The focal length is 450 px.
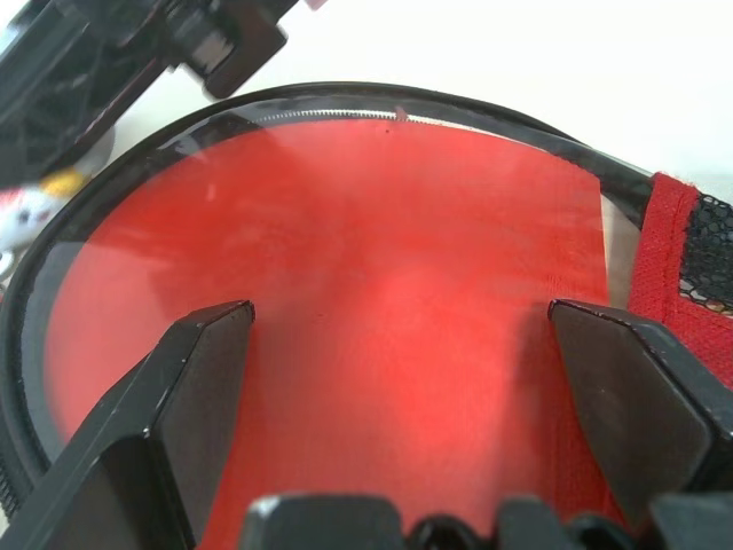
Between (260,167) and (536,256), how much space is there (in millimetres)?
82

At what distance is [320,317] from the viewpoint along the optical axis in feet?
0.35

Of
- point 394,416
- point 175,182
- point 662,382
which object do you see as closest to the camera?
point 662,382

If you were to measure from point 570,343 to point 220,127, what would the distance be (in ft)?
0.40

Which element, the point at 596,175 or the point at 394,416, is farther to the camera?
the point at 596,175

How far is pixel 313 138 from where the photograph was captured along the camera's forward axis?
0.467ft

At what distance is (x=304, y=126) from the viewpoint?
5.75 inches

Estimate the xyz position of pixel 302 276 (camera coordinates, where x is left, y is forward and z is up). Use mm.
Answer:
(16, 114, 1)

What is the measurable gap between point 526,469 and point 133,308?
3.79 inches

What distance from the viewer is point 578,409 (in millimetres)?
87

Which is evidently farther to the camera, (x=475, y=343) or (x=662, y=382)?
(x=475, y=343)

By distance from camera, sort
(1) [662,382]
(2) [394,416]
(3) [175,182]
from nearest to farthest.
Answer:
(1) [662,382], (2) [394,416], (3) [175,182]

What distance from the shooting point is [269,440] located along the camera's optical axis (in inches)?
3.60

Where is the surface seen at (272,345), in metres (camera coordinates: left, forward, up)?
(0.021, 0.103, -0.015)

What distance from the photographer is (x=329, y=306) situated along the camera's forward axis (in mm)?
108

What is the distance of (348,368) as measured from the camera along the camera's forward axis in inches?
3.89

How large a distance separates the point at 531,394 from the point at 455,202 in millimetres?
56

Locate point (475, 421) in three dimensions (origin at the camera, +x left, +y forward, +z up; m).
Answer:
(-0.023, 0.093, -0.029)

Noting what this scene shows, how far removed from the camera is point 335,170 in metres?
0.13

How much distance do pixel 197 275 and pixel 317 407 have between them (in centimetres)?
4.8

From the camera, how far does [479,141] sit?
0.14 meters

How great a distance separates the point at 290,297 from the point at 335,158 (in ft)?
0.16

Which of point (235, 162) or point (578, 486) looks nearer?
point (578, 486)
